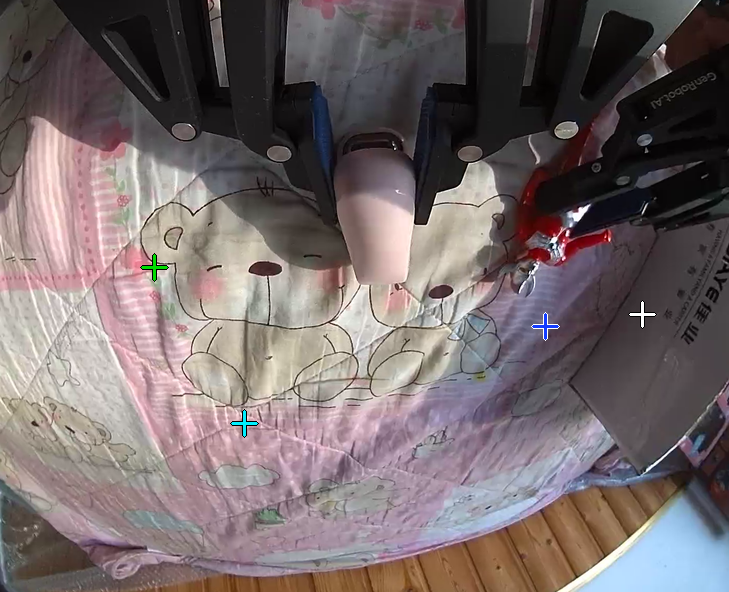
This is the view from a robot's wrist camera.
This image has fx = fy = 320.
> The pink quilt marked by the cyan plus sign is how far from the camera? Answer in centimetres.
18.3 centimetres.
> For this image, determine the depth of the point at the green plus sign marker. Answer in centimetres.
12.1 centimetres.
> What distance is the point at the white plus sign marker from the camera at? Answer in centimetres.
19.0 centimetres.
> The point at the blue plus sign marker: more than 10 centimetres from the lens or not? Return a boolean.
True
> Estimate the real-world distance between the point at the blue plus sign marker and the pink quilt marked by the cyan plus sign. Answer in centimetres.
21.2 centimetres.
